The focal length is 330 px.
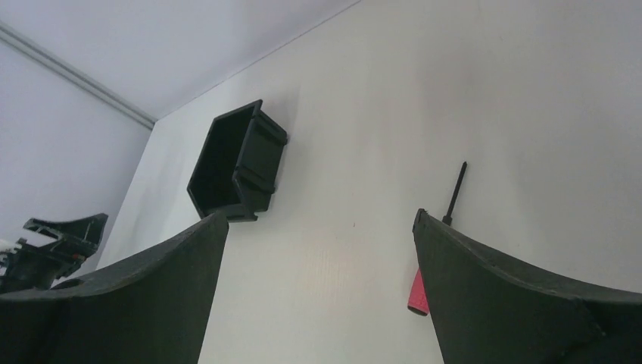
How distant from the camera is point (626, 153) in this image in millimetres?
254

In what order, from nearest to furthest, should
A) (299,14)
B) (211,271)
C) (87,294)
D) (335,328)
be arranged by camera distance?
(87,294)
(211,271)
(335,328)
(299,14)

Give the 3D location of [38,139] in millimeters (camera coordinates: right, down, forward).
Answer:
(-676, -100, 766)

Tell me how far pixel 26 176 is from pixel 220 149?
534 millimetres

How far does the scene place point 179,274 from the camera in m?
0.099

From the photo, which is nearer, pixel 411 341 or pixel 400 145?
pixel 411 341

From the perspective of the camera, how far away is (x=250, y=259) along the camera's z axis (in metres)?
0.448

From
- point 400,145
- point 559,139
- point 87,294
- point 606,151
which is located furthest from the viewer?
point 400,145

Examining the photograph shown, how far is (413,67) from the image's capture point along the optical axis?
16.87 inches

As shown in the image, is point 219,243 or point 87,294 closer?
point 87,294

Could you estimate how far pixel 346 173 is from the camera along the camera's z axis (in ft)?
1.364

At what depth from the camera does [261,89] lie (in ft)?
2.111

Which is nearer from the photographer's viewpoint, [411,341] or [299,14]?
[411,341]

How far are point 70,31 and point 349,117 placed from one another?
2.372 feet

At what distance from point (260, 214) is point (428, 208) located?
247 mm

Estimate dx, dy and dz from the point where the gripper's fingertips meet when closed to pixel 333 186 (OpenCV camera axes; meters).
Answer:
(0.014, -0.011, 0.269)

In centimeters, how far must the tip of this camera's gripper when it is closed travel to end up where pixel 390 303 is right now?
20.0

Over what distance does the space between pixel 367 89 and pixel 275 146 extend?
0.536 ft

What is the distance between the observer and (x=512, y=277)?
3.03 inches

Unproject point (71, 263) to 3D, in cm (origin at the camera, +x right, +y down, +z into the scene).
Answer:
(-40.8, 13.1, 52.2)

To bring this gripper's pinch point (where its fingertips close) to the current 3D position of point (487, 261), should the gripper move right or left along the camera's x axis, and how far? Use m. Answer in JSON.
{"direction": "right", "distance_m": 0.046}

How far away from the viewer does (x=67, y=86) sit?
83.6 cm

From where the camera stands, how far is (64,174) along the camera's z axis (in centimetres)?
79.7

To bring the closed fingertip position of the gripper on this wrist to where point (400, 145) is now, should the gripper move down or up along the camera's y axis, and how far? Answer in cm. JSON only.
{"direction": "up", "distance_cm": 6.0}

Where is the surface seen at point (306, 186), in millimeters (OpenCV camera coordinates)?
(-23, 6, 447)

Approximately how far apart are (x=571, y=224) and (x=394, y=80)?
271 millimetres

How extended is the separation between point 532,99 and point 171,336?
35.7 centimetres
